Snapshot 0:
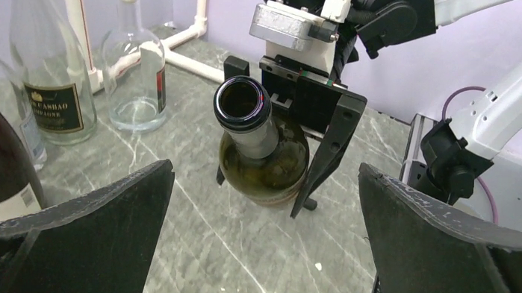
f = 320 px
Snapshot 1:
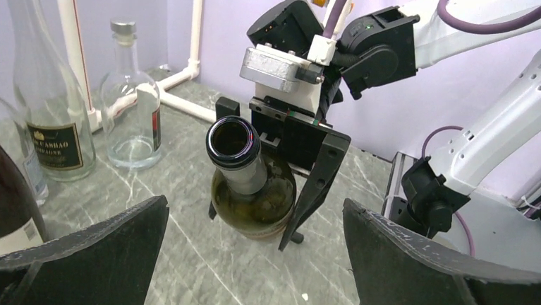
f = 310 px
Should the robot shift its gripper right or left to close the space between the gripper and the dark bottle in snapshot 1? left
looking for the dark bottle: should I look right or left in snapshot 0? left
